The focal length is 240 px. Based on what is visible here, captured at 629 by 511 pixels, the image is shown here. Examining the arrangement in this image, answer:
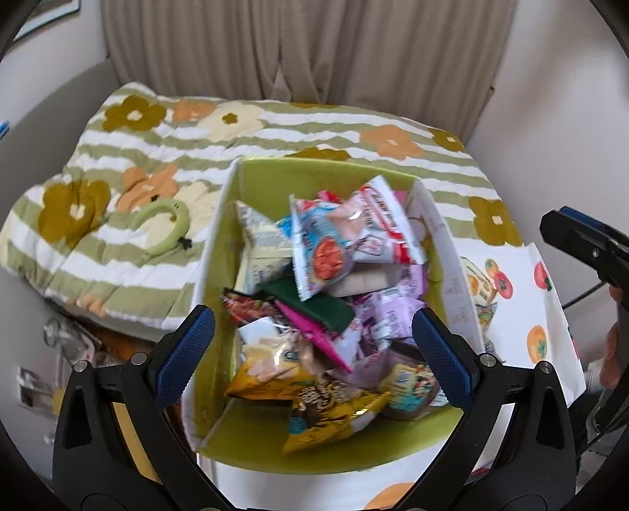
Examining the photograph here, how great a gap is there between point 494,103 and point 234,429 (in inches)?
62.71

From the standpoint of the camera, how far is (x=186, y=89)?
1.020 metres

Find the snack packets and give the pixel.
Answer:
(334, 283)

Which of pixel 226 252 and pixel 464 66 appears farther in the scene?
pixel 464 66

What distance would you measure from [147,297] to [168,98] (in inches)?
38.86

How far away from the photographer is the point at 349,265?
22.1 centimetres

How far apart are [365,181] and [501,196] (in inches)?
43.50

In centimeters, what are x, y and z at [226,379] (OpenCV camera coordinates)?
(-9.2, 14.4, 21.1)

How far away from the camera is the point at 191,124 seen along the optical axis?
82.6cm

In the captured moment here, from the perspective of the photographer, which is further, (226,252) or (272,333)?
(226,252)

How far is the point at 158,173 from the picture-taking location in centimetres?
66.6

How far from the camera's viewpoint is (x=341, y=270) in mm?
216

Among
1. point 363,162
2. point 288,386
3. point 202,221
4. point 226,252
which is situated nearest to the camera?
point 288,386

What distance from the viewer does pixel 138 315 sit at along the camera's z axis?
0.413 metres

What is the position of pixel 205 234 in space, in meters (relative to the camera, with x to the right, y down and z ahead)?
(-0.270, -0.017, 0.557)

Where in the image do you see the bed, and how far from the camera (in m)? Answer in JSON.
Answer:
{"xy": [275, 130], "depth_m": 0.891}

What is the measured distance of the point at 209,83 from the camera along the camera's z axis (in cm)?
103.4

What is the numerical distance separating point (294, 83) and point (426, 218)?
3.560ft

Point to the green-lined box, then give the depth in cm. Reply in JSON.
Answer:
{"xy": [252, 173], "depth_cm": 28.3}

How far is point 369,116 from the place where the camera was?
1.009 metres
